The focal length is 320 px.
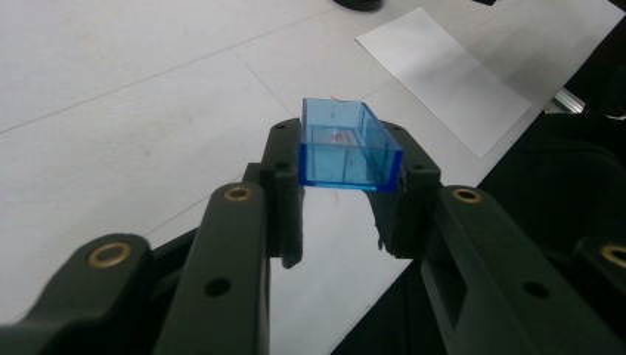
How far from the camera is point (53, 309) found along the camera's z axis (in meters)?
0.049

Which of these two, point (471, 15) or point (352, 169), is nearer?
point (352, 169)

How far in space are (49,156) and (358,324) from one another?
19.0 cm

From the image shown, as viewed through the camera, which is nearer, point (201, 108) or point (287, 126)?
point (287, 126)

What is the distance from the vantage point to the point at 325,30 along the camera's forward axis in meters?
0.280

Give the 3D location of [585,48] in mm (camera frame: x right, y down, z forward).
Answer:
(342, -163, 400)

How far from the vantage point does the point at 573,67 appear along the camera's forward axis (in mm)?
369

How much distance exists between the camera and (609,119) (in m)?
0.360

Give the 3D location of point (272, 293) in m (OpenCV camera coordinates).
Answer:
(-0.022, 0.061, 0.169)

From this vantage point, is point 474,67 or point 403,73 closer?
point 403,73

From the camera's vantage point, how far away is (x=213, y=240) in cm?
6.5

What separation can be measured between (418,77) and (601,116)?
9.93 inches

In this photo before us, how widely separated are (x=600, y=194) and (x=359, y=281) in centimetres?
21.9

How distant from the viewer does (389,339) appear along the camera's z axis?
0.581ft

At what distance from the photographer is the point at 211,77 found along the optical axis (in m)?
0.224

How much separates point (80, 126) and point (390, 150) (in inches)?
7.17

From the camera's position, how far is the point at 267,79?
0.777ft

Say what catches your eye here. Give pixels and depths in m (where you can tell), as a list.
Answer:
- sheet (451,73): 0.300 m
- cap (347,147)
